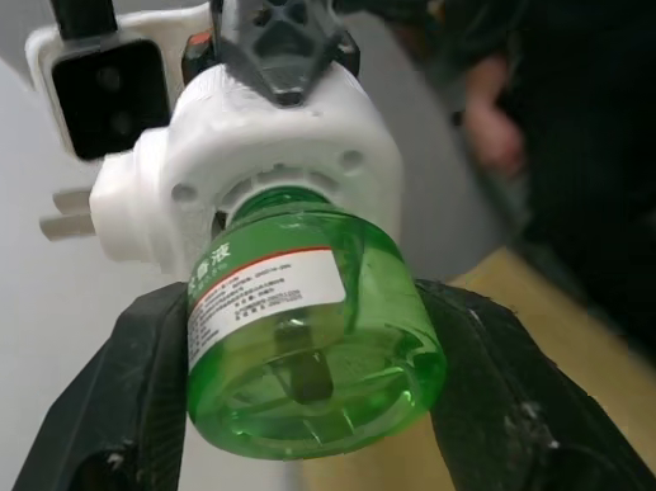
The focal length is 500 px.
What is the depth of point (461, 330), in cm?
7.6
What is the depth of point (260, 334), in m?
0.071
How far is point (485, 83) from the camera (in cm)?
83.2
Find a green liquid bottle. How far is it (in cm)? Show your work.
Pixel: (317, 360)
Opposite edges: (189, 323), (429, 323)
Apparent span = 429 - 189 = 240 px
Physical span ≈ 3.7 cm
Depth = focal length · physical span / apparent span = 500 · 3.7 / 240 = 7.7 cm
